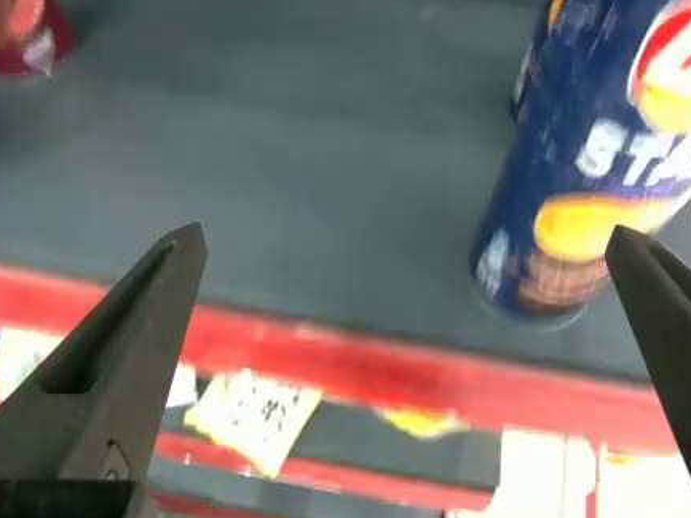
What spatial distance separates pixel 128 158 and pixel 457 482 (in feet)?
1.663

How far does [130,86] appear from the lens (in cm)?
34.0

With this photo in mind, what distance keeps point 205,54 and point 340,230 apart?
0.572 ft

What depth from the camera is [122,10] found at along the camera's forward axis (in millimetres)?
384

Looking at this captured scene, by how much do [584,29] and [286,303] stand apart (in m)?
0.169

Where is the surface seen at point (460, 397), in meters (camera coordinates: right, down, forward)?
(0.057, 0.069, 0.258)

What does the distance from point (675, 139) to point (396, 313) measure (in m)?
0.141

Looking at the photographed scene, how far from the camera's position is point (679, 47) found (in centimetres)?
12.5

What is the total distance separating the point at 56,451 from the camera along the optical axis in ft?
0.219

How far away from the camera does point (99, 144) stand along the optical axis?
0.311 m

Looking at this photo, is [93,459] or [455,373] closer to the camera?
[93,459]

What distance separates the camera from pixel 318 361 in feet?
0.852

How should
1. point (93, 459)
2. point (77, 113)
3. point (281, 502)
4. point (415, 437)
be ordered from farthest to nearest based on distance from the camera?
point (281, 502) → point (415, 437) → point (77, 113) → point (93, 459)

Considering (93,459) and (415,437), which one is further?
(415,437)

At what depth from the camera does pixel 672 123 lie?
0.461ft

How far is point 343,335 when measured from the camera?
0.817 feet

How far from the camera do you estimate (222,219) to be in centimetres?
28.2

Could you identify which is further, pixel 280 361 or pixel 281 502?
pixel 281 502

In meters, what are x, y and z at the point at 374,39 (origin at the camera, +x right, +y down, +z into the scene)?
(0.021, -0.158, 0.376)

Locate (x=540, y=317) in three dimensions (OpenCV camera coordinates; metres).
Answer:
(0.092, 0.028, 0.244)

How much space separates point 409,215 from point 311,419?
0.424 meters

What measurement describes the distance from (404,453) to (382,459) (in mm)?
28

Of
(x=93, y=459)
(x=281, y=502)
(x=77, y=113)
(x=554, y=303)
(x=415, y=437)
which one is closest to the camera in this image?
(x=93, y=459)
